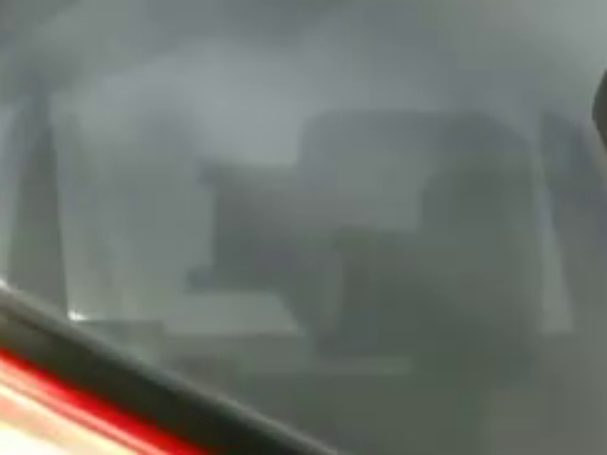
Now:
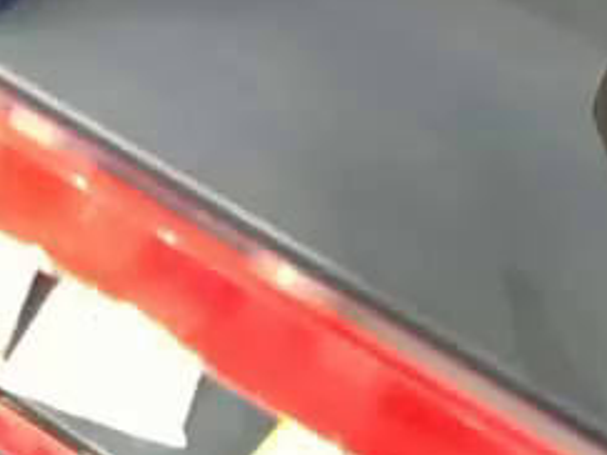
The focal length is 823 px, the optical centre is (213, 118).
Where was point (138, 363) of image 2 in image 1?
hidden
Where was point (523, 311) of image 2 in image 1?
out of view
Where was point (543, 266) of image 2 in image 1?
out of view
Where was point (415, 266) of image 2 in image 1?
out of view
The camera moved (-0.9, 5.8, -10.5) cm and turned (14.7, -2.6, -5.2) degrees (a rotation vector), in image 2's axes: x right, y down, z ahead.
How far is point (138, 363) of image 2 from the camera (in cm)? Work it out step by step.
Match in image 1: hidden, so can't triangulate
Depth ≈ 60.0 cm
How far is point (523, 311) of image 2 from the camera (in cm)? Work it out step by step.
Match in image 1: out of view, so can't triangulate
Depth ≈ 22.2 cm
